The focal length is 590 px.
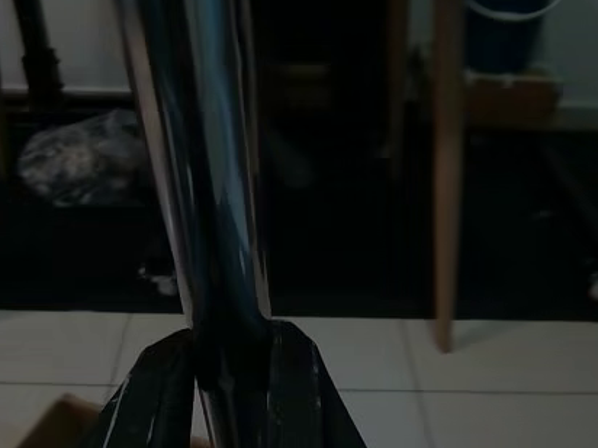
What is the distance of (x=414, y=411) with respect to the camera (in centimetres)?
93.6

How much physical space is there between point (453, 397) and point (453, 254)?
240 millimetres

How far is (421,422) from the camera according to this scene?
918 mm

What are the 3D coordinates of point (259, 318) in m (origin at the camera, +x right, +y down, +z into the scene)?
(-0.007, 0.016, 0.096)

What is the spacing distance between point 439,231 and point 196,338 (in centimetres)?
88.5

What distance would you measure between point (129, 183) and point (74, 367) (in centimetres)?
52.5

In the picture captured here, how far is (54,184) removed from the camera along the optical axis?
4.416ft

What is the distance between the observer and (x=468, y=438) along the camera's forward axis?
89.8cm

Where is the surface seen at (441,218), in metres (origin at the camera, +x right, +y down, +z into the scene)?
(0.224, -0.007, 0.934)

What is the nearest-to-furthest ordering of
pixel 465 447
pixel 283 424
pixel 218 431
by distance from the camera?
pixel 283 424, pixel 218 431, pixel 465 447

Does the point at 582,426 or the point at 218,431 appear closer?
the point at 218,431

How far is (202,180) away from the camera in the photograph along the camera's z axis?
82 mm

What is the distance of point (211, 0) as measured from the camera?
0.073 metres

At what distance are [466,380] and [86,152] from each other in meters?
0.966

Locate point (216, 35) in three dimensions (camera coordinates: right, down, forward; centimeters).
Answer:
(-1.0, -2.4, 7.5)

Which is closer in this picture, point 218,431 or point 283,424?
point 283,424

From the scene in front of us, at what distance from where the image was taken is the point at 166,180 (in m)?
0.083

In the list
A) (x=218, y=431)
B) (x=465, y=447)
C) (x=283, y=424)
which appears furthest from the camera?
(x=465, y=447)

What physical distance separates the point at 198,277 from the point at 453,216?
2.895 feet

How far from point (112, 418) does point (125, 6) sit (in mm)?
54

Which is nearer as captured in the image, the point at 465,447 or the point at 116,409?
the point at 116,409

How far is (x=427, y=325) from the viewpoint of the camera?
110.3 cm

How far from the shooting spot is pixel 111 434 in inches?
2.93
